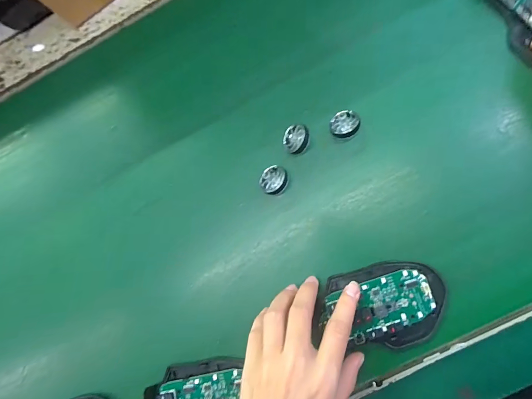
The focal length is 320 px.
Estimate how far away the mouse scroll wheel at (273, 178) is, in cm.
28.0
